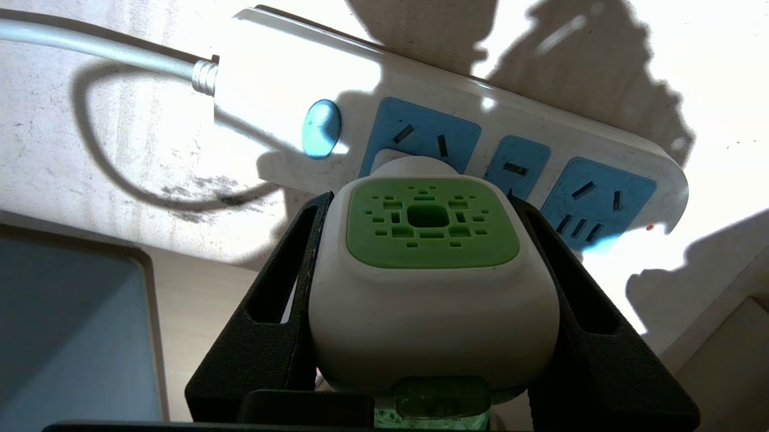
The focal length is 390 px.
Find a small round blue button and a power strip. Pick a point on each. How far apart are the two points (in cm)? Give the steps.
Small round blue button: at (319, 120), depth ≈ 13.3 cm
Power strip: at (528, 144), depth ≈ 12.7 cm
Difference in the image plane ≈ 7.0 cm
Depth difference = 13.3 - 12.7 = 0.6 cm
Distance = √(difference in the image plane² + depth difference²) = √(7.0² + 0.6²) = 7.0 cm
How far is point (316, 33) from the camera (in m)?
0.12
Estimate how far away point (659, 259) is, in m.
0.18
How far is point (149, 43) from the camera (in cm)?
13.3
